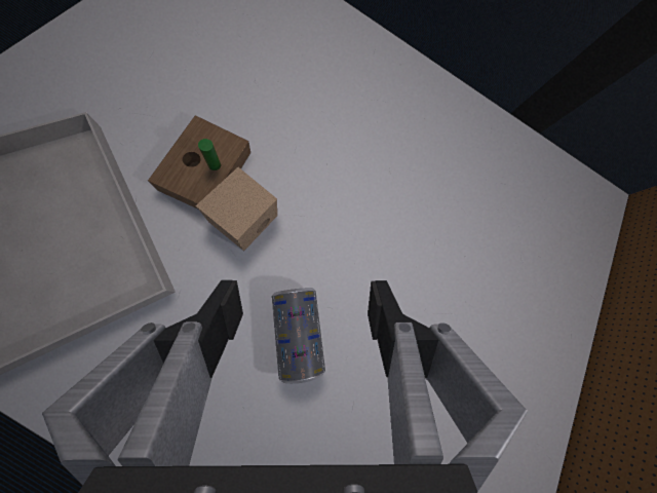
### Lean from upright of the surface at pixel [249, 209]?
90°.

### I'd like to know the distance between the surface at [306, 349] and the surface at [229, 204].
23 cm.

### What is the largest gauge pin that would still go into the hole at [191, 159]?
3 cm.

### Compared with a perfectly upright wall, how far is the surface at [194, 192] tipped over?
90°.

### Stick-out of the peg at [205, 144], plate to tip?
5 cm.

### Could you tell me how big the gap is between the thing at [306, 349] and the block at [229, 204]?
9 cm.

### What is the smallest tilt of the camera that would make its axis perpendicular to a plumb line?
73°.

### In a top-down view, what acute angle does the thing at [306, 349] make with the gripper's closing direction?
82°.

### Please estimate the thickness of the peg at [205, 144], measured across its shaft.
2 cm.

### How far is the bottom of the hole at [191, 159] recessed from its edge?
3 cm.

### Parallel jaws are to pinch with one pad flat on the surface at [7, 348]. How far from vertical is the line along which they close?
0°.

